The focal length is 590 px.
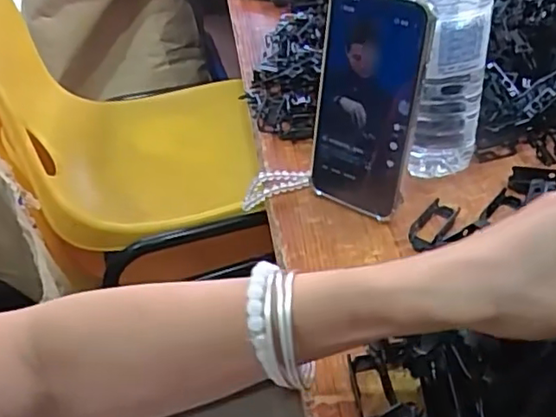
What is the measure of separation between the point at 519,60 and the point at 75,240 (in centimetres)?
52.0

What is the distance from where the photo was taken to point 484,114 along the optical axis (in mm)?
503

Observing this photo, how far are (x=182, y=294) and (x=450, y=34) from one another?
0.252 m

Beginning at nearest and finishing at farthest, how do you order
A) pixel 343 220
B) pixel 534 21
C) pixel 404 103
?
pixel 404 103 → pixel 343 220 → pixel 534 21

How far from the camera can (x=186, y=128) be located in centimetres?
94.9

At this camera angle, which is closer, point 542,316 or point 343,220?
point 542,316

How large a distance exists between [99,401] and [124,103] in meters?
0.706

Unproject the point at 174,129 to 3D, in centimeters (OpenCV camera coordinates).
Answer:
(-15.9, -12.4, 94.7)

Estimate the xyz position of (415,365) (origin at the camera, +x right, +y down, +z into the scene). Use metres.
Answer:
(0.085, 0.097, 0.363)

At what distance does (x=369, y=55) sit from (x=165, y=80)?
78.8cm

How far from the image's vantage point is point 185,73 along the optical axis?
3.817 feet

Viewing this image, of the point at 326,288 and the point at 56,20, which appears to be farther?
the point at 56,20

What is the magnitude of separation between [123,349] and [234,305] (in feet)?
0.183

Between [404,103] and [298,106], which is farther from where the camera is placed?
[298,106]

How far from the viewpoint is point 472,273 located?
0.809 ft

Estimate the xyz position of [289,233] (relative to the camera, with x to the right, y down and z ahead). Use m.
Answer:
(0.010, 0.019, 0.476)

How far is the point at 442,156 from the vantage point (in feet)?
1.617

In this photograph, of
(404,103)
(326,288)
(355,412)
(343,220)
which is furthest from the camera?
(343,220)

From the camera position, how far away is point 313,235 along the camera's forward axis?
0.472m

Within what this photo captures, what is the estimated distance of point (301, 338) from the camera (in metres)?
0.282

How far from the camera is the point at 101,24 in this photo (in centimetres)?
121.3

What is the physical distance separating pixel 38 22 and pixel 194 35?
27.8 cm

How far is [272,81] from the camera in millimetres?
618
